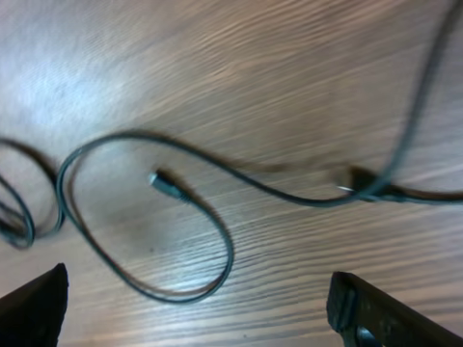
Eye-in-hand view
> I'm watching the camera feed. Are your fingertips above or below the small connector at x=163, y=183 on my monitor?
below
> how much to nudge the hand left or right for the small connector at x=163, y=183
left: 1.5 inches
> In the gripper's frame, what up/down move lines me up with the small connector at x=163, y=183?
down: 2.3 inches
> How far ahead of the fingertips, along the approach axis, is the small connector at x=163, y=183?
~7.4 inches
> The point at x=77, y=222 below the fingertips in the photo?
no
